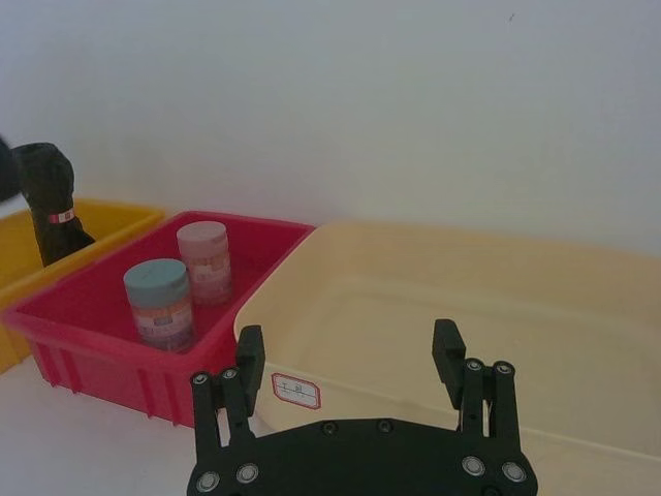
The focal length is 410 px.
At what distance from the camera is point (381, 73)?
39.3 centimetres

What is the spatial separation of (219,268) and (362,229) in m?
0.16

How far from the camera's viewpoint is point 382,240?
17.87 inches

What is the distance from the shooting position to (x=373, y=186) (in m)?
0.44

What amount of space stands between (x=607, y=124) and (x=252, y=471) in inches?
16.09

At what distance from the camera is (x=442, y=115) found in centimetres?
39.4

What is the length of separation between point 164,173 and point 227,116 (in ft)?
0.39

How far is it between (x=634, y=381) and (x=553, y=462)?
0.21 meters

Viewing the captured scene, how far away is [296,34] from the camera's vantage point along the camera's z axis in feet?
1.30

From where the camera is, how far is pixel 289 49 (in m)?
0.41

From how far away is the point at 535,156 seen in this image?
0.39m

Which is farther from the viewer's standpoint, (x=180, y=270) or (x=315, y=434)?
(x=180, y=270)

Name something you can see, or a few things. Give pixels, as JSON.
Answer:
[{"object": "small red band", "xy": [61, 217]}]

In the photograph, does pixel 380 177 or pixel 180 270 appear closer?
pixel 180 270

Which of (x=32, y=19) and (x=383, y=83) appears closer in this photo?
(x=383, y=83)

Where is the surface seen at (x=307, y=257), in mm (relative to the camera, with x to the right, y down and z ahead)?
(-24, 10, 412)

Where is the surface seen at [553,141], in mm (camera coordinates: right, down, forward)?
(208, -100, 377)

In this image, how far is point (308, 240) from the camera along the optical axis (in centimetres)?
41.2
